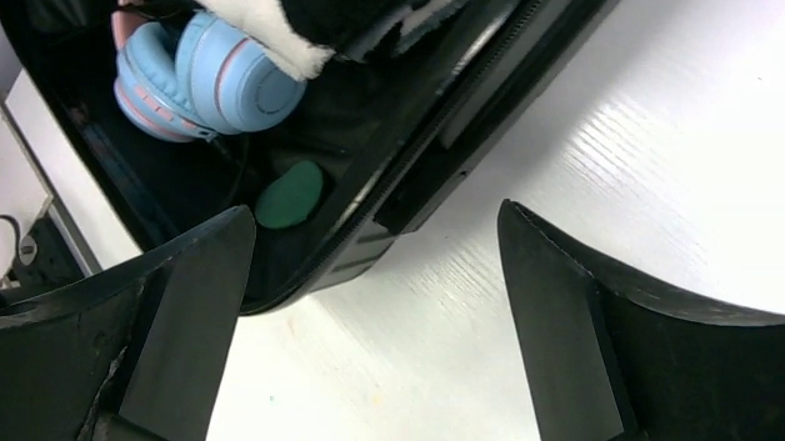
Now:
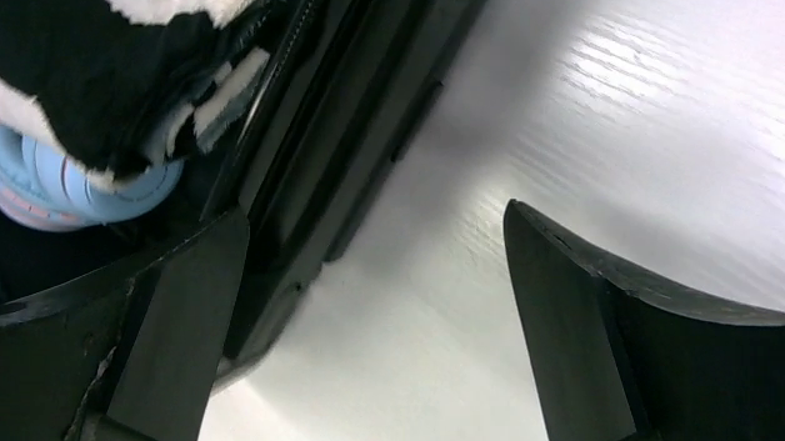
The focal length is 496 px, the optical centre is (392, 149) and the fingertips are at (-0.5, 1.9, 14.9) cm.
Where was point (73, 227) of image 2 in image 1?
[182, 138]
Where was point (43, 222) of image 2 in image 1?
[160, 127]
